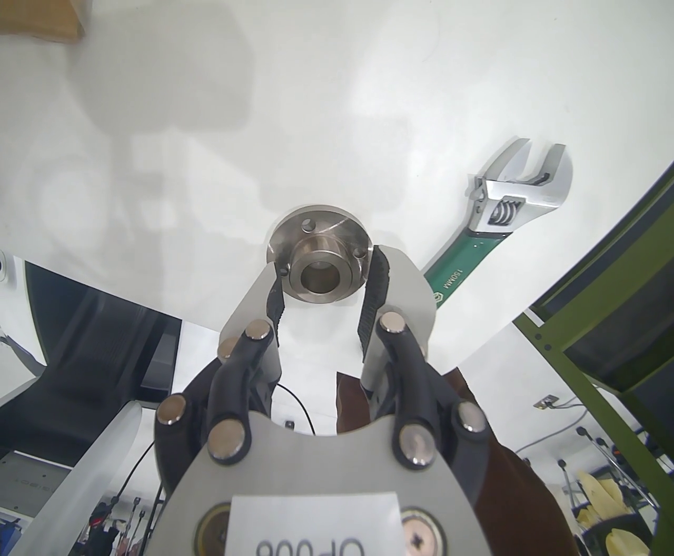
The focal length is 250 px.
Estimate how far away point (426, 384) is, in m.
0.069
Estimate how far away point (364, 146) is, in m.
0.110
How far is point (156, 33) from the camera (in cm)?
8.7
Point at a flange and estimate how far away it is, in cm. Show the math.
Position in the image: (319, 248)
Edge pixels: (295, 210), (345, 297)
Apparent size = √((345 − 295)² + (297 − 210)²) = 100 px
Physical size ≈ 4.9 cm
Depth = focal length × physical size / apparent size = 250 × 4.9 / 100 = 12.2 cm
